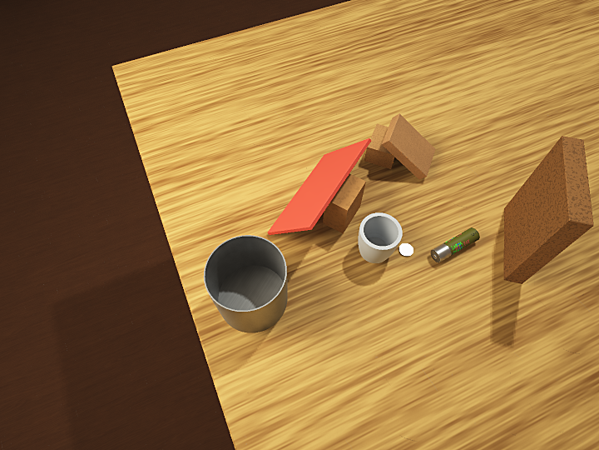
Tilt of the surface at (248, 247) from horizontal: 89 deg
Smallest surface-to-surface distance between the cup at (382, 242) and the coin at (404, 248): 1.1 cm
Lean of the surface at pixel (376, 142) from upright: 90 deg
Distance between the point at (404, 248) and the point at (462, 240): 7.1 cm
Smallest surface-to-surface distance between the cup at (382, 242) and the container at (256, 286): 9.9 cm
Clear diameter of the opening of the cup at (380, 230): 4.1 cm
